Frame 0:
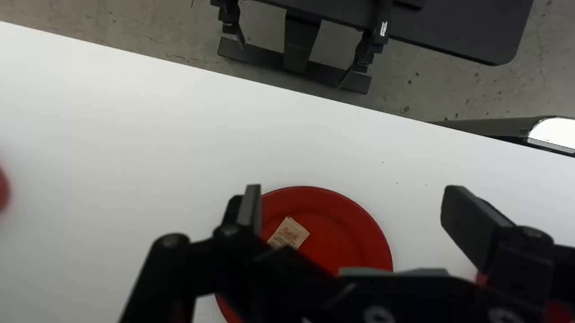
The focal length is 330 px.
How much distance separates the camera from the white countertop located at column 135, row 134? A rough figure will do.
Approx. 48 cm.
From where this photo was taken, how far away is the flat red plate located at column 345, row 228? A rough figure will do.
Approx. 48 cm.
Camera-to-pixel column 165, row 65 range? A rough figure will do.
Approx. 47 cm.
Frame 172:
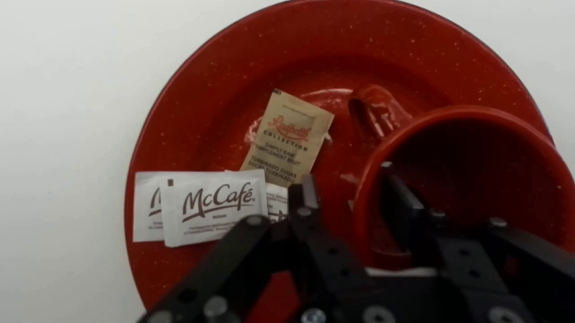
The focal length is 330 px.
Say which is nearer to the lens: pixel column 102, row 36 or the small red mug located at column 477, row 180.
The small red mug located at column 477, row 180.
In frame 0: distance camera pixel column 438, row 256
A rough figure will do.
Approx. 49 cm.
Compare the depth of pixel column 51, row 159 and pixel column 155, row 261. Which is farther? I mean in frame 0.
Pixel column 51, row 159.
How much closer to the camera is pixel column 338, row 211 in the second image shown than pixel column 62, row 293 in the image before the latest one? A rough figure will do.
29 cm.
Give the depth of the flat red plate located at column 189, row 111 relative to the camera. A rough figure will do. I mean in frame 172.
Approx. 20 cm.
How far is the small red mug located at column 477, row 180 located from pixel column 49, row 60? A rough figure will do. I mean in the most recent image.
Approx. 28 cm.
